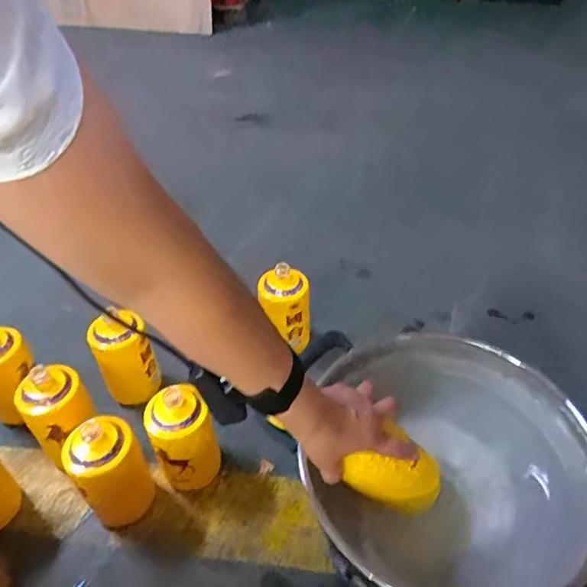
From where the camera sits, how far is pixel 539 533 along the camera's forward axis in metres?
0.581

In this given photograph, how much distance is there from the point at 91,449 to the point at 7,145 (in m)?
0.503

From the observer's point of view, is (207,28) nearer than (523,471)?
No

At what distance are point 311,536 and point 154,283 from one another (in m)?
0.542

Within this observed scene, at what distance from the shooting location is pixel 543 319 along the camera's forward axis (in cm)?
95.8

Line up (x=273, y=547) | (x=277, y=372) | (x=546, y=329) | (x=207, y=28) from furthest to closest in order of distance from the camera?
1. (x=207, y=28)
2. (x=546, y=329)
3. (x=273, y=547)
4. (x=277, y=372)

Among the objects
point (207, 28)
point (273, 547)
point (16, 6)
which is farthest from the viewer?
point (207, 28)

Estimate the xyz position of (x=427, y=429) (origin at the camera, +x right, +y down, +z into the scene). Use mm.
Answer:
(191, 194, 716)

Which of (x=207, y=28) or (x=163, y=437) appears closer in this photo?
(x=163, y=437)

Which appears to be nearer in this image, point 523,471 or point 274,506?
point 523,471

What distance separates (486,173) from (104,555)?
0.754 metres

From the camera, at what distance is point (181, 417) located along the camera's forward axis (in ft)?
2.203

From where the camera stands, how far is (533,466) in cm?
62.5

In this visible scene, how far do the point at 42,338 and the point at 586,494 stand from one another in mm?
1135

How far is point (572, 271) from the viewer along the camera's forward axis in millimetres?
813

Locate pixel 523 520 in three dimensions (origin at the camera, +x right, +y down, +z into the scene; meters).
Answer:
(0.276, 0.273, 0.602)

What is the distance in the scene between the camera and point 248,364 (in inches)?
15.68

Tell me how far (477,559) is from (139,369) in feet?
1.832

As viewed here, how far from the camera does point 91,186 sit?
28.0 centimetres

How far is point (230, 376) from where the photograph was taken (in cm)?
41.3

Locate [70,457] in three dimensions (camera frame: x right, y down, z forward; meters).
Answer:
(-0.278, 0.205, 0.627)

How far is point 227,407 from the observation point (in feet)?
1.523

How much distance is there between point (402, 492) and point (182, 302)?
387 mm
